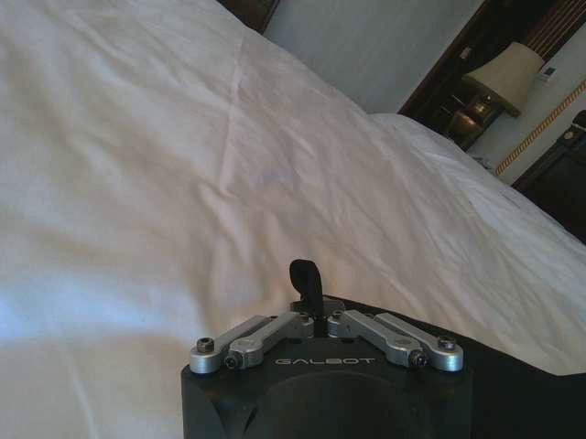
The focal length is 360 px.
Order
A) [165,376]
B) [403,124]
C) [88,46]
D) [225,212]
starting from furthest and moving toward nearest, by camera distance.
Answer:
1. [403,124]
2. [88,46]
3. [225,212]
4. [165,376]

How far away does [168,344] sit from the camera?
0.166 m

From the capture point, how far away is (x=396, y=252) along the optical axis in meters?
0.452

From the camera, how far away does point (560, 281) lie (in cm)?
77.7

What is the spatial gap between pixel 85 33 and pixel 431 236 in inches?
21.30

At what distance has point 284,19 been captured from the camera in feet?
9.928

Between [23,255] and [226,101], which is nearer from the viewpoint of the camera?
[23,255]

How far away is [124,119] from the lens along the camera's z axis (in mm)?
296

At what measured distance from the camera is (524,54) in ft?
6.865

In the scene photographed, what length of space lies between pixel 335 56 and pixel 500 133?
1.601 m

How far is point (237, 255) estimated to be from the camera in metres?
0.236

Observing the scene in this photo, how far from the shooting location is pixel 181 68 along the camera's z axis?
0.470 m

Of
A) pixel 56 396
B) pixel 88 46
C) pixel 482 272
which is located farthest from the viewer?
pixel 482 272

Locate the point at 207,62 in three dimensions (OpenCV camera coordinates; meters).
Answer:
(-0.139, -0.258, 0.572)

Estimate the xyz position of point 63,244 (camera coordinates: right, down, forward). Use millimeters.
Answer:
(-111, 10, 172)

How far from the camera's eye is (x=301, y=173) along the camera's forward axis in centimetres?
44.7

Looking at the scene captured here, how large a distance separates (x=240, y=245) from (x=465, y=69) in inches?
147.75

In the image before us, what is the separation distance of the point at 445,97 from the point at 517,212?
2.870 metres

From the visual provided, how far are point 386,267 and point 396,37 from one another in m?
3.419

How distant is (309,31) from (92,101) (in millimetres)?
3233

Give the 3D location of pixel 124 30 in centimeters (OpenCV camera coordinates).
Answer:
(-22.6, -25.8, 47.6)

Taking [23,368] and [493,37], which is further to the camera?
[493,37]

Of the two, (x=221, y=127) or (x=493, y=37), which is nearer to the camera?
(x=221, y=127)
